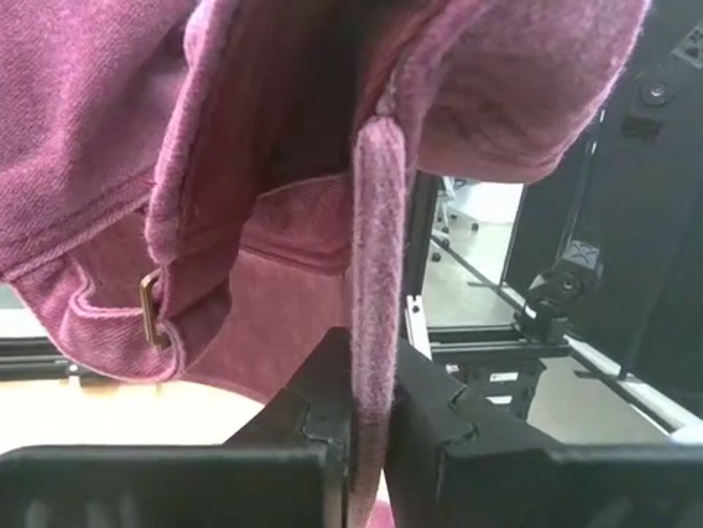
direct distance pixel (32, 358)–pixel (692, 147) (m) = 2.4
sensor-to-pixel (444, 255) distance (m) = 3.7
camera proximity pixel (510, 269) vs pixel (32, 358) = pixel (32, 358)
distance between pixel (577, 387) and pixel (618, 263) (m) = 0.7
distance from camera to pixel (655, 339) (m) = 2.2
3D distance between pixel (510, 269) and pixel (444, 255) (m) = 0.6
